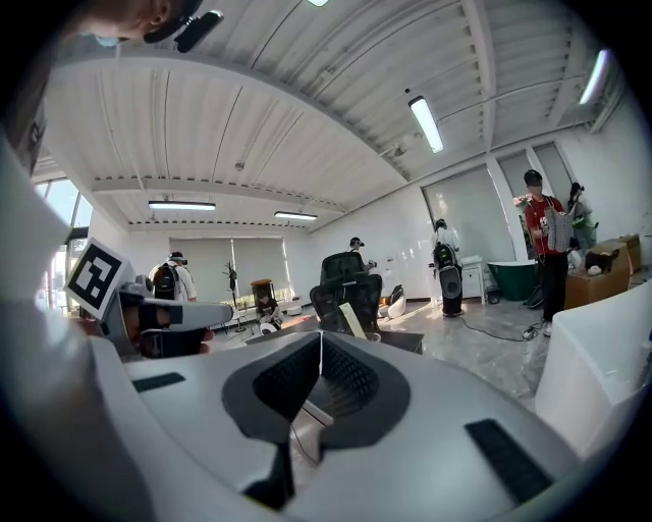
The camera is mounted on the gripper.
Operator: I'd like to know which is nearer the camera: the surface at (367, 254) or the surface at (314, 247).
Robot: surface at (367, 254)
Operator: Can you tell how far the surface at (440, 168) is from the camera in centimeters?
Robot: 258
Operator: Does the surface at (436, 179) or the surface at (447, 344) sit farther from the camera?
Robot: surface at (436, 179)
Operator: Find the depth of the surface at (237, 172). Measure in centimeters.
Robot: 211
